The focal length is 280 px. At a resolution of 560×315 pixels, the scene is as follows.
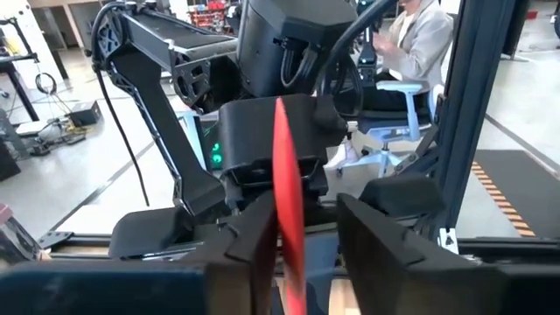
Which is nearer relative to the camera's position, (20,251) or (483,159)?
(20,251)

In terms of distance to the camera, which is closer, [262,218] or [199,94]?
[262,218]

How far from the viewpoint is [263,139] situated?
0.456ft

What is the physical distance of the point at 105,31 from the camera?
33.6 centimetres

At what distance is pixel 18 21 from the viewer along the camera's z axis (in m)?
2.302

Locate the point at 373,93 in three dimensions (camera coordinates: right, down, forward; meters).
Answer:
(0.475, -0.348, 1.473)

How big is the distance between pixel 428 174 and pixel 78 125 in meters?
3.366

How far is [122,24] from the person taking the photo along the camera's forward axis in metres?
0.320

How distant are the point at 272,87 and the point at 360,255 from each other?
13.1 centimetres

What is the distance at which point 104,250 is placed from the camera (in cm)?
54.4

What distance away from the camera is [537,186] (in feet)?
6.298

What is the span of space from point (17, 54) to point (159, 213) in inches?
120.91

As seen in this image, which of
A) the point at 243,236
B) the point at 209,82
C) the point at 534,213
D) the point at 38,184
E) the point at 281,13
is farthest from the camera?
the point at 38,184

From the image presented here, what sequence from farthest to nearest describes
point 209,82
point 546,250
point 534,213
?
point 534,213 > point 546,250 > point 209,82

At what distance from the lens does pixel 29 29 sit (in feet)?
7.958

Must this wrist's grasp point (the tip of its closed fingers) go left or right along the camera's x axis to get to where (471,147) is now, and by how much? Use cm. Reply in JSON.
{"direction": "right", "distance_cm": 21.5}

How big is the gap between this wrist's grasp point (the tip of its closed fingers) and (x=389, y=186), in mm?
79

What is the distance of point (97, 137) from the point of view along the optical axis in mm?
2783

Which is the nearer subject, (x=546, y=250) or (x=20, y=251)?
(x=20, y=251)

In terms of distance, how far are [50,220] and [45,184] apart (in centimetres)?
55.2

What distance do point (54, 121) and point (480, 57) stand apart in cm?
327.5

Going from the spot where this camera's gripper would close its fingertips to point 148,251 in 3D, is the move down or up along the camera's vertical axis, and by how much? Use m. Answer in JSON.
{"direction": "down", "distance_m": 0.031}

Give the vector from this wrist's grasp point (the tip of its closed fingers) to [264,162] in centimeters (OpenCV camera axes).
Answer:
(-1.9, -1.8, 3.0)

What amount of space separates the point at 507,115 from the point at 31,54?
175.28 inches

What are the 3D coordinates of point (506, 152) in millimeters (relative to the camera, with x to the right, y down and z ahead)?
(1872, -61, 2339)

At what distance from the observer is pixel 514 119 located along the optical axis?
9.195 feet

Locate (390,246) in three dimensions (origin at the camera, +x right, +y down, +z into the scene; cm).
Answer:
(2.5, 2.0, 6.5)
